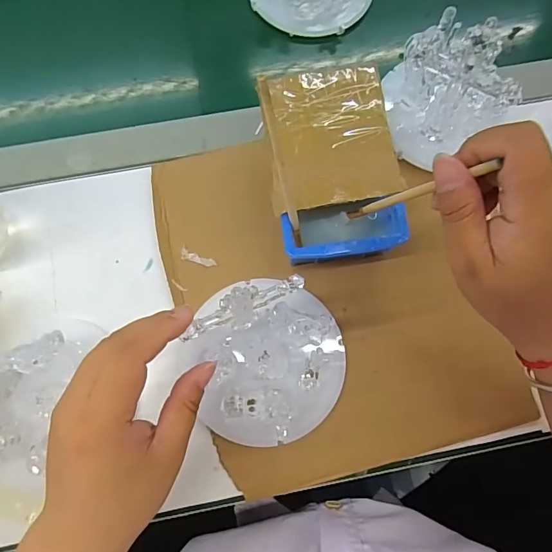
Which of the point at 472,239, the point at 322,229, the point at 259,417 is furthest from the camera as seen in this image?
the point at 322,229

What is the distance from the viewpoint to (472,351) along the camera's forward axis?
34.5 centimetres

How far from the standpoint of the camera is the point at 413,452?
340 mm

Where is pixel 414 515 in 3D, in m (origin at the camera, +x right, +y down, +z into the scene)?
(0.103, 0.178, 0.317)

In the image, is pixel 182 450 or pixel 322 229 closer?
pixel 182 450

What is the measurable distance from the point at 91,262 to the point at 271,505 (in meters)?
0.30

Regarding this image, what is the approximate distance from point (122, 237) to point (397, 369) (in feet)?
0.86

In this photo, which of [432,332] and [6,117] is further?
[6,117]

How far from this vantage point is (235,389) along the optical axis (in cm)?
32.9

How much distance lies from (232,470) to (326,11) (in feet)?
1.44

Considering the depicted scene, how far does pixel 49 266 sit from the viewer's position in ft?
1.22

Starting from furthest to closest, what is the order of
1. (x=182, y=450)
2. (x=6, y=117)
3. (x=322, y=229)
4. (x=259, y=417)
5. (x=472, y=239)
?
(x=6, y=117) > (x=322, y=229) > (x=259, y=417) > (x=182, y=450) > (x=472, y=239)

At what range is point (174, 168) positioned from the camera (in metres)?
0.39

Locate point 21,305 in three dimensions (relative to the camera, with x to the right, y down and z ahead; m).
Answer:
(-0.216, 0.025, 0.361)

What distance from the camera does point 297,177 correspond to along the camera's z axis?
332mm

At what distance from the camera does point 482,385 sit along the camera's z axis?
34.1 cm

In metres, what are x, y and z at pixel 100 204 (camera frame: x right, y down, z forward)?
(-0.159, -0.064, 0.386)

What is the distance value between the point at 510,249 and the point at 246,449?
24.3 cm

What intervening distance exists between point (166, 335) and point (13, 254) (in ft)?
0.74

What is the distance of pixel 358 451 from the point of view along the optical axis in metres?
0.34

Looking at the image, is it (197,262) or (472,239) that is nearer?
(472,239)

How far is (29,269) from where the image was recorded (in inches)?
14.56

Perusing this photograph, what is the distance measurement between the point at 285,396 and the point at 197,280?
122mm
